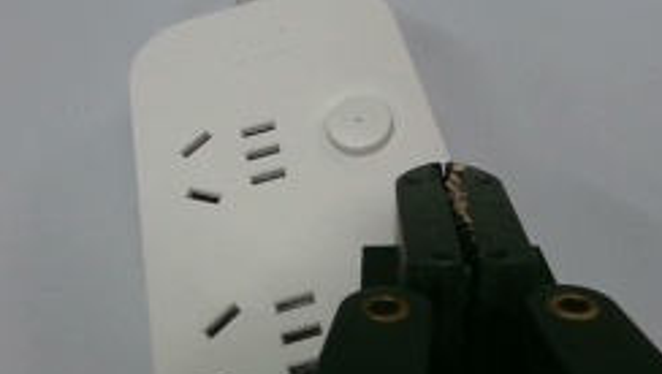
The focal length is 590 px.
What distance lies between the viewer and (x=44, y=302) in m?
0.16

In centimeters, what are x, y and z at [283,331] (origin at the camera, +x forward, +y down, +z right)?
(11.1, 2.7, -0.8)

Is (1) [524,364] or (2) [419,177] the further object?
(2) [419,177]

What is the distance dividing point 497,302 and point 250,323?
0.06 metres

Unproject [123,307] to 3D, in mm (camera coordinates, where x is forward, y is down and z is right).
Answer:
(153, 30, -51)

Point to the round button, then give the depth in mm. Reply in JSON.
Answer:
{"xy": [359, 126], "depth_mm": 129}

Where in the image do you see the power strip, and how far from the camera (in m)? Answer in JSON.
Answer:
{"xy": [272, 177], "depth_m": 0.128}

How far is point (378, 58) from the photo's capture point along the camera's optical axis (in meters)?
0.14

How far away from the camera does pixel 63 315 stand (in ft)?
0.51

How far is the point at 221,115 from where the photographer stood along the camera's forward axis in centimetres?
13.9

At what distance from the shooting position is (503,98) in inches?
6.55

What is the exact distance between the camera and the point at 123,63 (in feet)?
0.64

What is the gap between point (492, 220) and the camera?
0.08 metres

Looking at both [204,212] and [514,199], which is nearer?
[204,212]

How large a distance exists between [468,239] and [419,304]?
14 millimetres

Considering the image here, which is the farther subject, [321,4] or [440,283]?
[321,4]

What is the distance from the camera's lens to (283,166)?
5.08 inches

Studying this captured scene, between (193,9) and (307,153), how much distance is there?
9.7 centimetres

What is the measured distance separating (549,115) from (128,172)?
0.12m
